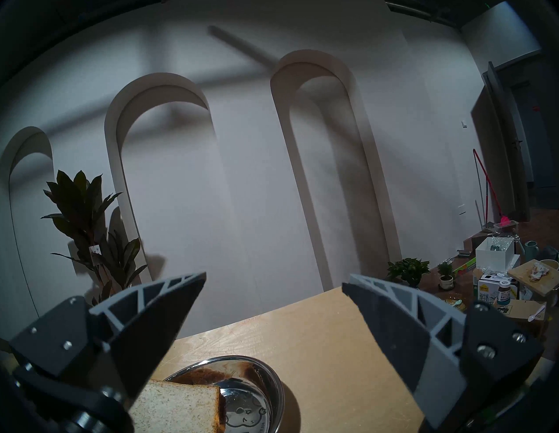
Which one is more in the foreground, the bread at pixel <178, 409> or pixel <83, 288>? bread at pixel <178, 409>
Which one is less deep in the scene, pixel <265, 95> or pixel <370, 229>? pixel <265, 95>
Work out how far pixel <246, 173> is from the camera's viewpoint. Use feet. 5.2
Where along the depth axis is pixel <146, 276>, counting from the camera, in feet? 5.0
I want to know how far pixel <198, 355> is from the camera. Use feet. 1.2
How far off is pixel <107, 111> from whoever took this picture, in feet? 4.5
